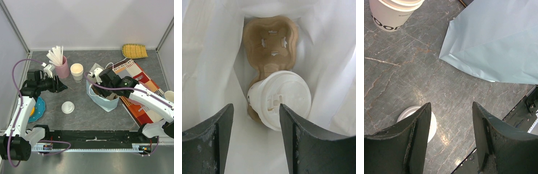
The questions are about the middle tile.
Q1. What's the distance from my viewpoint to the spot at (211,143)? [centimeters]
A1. 7.6 centimeters.

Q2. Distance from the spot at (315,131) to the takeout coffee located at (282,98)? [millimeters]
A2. 116 millimeters.

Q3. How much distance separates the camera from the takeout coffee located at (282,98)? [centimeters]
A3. 19.5 centimeters.

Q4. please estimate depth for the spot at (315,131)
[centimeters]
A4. 8.0 centimeters.

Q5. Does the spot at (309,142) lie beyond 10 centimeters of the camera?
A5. No.

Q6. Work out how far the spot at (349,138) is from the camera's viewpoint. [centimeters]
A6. 4.4 centimeters.

